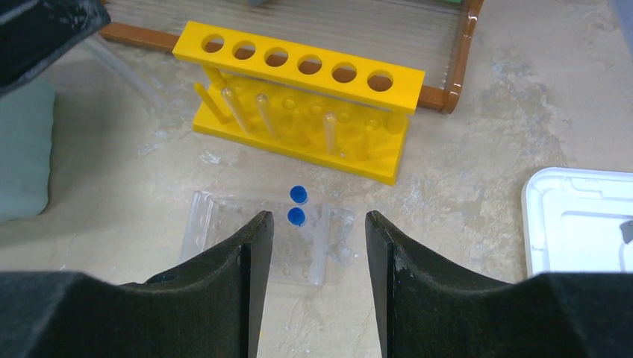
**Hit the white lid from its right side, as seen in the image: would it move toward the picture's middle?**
yes

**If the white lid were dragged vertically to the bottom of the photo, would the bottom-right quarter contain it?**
yes

